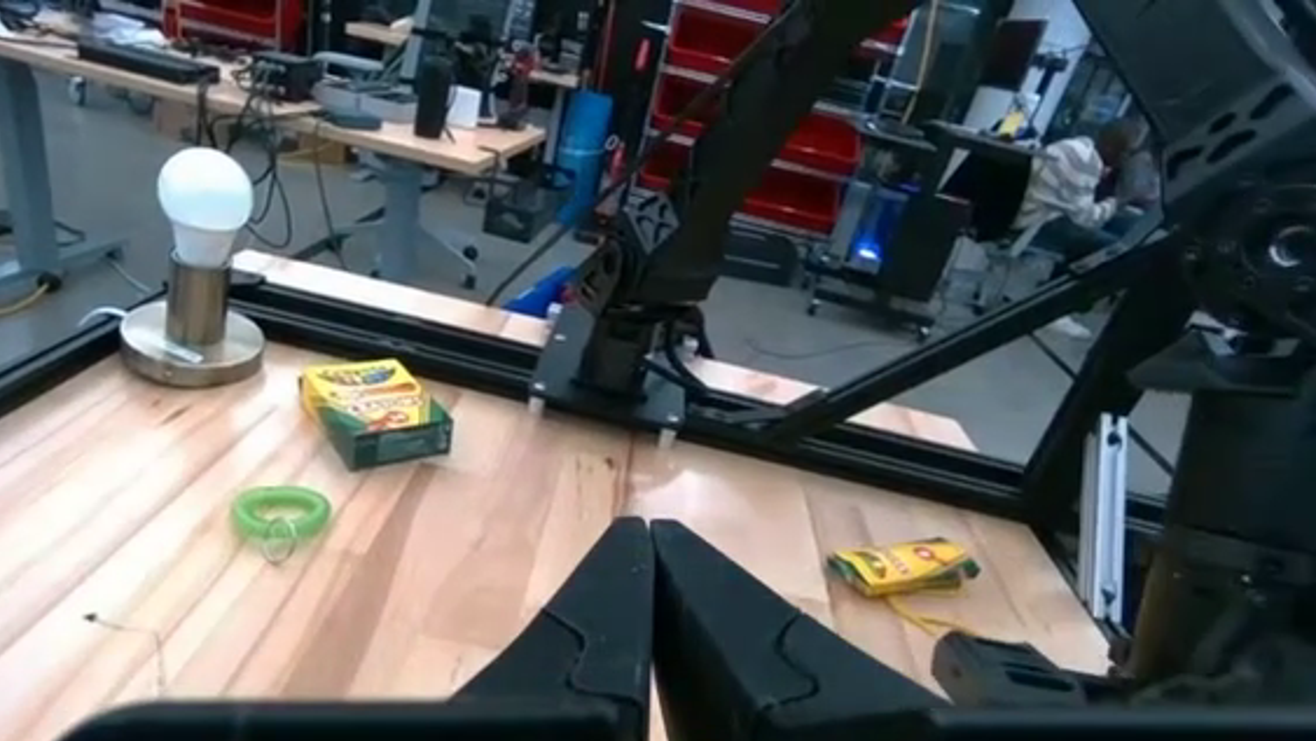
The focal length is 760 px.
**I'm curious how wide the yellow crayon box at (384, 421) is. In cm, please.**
8.0 cm

